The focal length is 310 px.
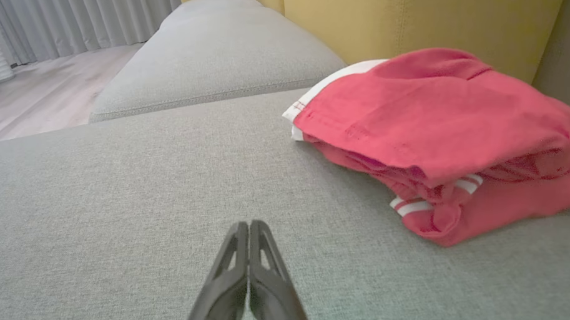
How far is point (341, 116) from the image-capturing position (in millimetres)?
232

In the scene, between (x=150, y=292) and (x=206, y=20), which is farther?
(x=206, y=20)

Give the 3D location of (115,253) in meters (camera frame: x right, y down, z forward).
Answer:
(-0.110, 0.060, 0.183)

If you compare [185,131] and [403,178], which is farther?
[185,131]

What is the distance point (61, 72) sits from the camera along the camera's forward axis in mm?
2648

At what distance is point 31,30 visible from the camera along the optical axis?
3.12 metres

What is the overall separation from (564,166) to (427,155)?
3.77 inches

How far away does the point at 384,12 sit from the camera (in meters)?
0.60

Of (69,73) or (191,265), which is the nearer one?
(191,265)

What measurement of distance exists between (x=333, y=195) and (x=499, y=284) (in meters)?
0.11

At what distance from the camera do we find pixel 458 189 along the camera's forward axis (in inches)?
7.42

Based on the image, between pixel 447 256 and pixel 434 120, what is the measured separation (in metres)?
0.08

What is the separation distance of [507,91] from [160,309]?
0.26 m

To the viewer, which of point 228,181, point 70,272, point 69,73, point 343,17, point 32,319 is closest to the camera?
point 32,319

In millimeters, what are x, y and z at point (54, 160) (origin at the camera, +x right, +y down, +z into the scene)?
(-240, -2, 296)

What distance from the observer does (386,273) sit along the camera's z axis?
17.2 cm

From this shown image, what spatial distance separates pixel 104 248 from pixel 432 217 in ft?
0.69

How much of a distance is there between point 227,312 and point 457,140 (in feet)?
0.55

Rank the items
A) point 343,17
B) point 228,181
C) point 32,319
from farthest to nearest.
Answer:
point 343,17 > point 228,181 > point 32,319

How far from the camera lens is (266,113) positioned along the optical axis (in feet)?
1.20

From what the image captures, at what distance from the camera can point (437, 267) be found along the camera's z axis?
0.17m

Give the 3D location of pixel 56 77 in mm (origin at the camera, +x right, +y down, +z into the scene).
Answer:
(-1906, -704, 2457)

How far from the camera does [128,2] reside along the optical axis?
321.7cm
